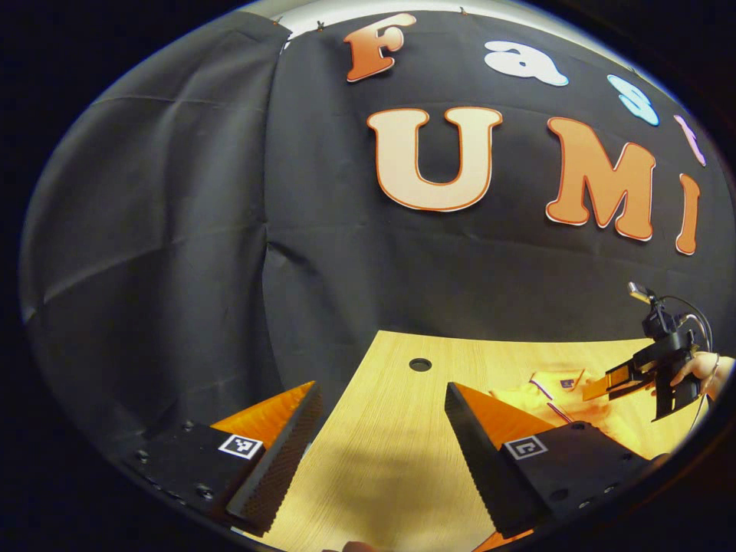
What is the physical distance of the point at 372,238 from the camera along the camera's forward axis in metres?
0.67

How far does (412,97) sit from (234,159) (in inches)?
19.24

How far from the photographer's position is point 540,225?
1.583ft

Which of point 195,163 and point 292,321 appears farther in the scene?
point 292,321

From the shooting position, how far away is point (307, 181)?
607 mm

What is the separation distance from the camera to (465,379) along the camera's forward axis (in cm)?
50.2

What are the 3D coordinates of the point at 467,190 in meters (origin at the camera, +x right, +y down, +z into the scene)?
(0.237, -0.239, 0.529)

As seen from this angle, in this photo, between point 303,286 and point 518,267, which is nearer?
point 518,267

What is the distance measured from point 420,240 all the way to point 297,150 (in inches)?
17.47

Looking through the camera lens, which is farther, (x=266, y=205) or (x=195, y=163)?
(x=266, y=205)

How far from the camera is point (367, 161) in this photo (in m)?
0.60

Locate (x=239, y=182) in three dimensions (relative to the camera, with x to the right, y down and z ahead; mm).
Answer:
(-324, -264, 513)

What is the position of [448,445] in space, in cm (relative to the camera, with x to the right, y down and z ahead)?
(13.7, 34.1, 32.0)

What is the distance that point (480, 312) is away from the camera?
0.64m

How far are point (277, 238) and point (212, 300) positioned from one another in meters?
0.26

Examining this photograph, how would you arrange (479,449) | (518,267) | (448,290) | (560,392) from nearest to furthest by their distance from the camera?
(479,449) → (560,392) → (518,267) → (448,290)

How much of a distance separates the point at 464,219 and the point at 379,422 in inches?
21.96

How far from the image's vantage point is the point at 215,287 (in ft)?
1.63

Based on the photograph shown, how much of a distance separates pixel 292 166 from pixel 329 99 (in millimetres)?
274

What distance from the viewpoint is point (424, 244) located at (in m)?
0.63

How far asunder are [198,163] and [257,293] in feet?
1.39

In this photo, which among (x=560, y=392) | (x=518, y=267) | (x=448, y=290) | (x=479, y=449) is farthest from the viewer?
(x=448, y=290)

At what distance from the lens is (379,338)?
71.3cm
